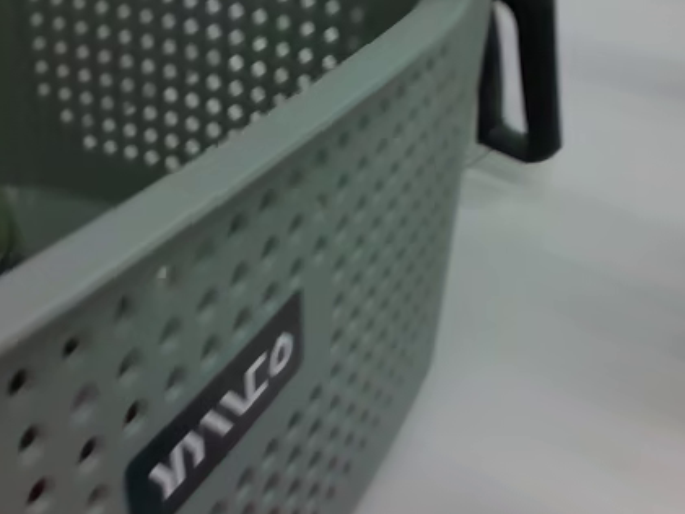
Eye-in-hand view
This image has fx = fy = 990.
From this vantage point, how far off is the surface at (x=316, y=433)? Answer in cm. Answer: 23.5
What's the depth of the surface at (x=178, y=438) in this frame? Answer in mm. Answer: 173
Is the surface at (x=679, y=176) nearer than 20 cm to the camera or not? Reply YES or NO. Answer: NO
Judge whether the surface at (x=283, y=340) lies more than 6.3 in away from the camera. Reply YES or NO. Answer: YES
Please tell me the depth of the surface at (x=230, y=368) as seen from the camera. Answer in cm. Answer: 18.3
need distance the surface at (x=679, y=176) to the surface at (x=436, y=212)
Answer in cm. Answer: 27.3
